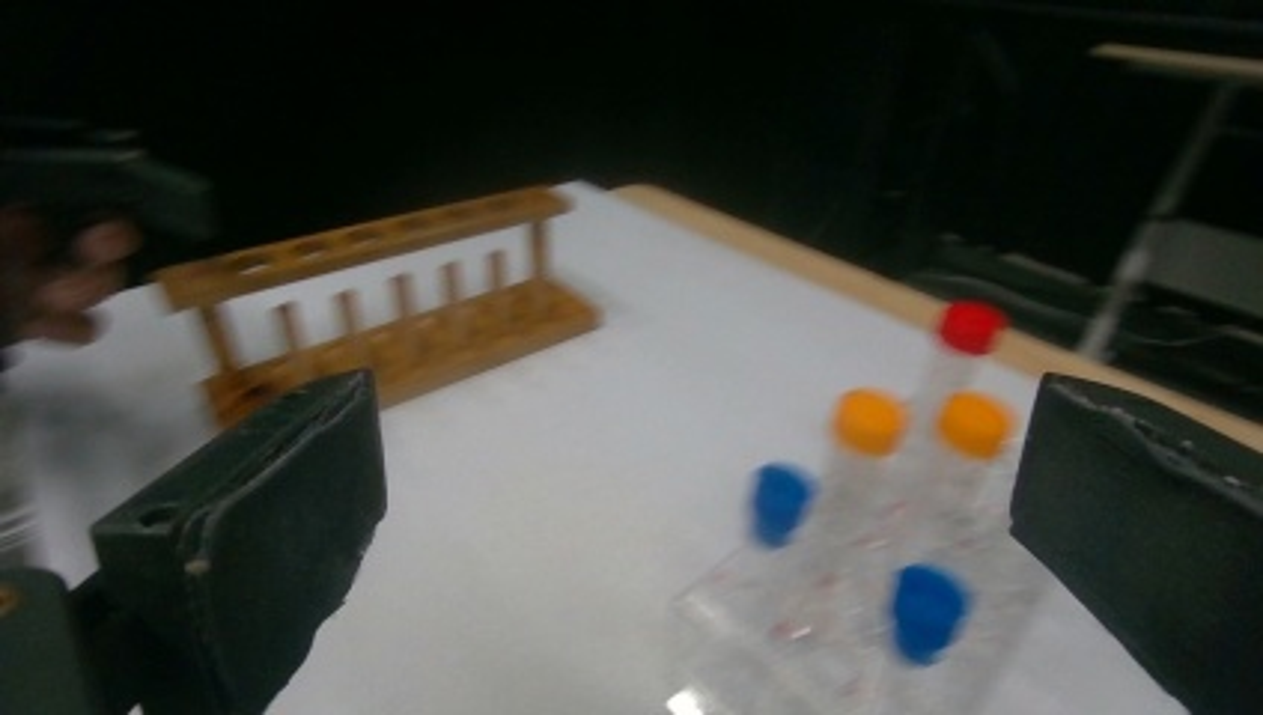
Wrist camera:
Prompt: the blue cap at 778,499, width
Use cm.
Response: 1.4 cm.

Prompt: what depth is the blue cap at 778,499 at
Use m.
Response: 0.169 m.

